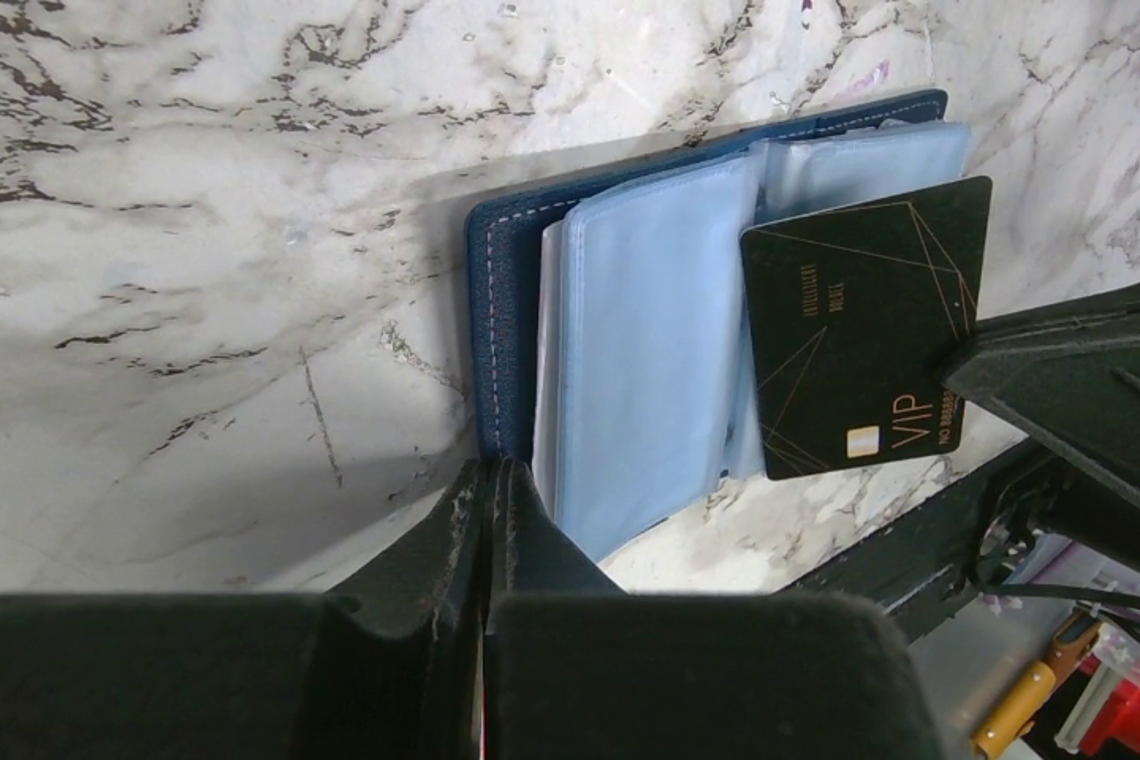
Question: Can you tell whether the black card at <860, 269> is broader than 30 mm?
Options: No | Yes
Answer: Yes

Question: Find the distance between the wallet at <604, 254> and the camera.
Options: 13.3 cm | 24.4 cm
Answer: 13.3 cm

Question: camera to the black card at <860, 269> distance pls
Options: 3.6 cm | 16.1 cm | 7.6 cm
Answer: 16.1 cm

